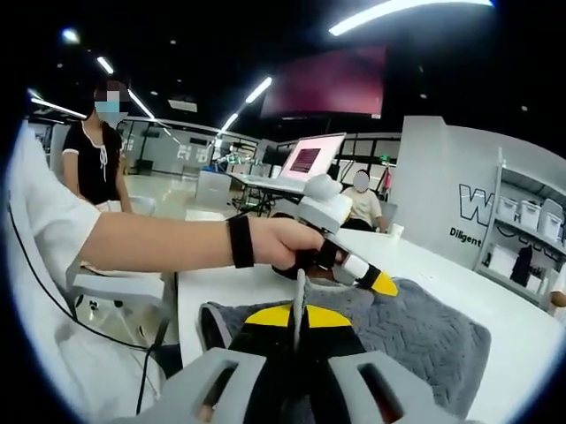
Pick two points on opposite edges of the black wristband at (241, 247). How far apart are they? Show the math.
True span ≈ 5.8 cm
Edge pixels: (237, 217), (244, 267)
Apparent span = √((244 − 237)² + (267 − 217)²) = 50 px
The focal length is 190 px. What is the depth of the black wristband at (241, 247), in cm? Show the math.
Distance = focal length × true span ÷ apparent span = 190 × 5.8 ÷ 50 = 22.0 cm
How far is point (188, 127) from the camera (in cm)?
478.8
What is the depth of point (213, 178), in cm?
322.0
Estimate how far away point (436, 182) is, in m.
2.034
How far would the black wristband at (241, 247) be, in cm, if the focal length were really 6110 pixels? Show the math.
Distance = focal length × true span ÷ apparent span = 6110 × 5.8 ÷ 50 = 708.8 cm
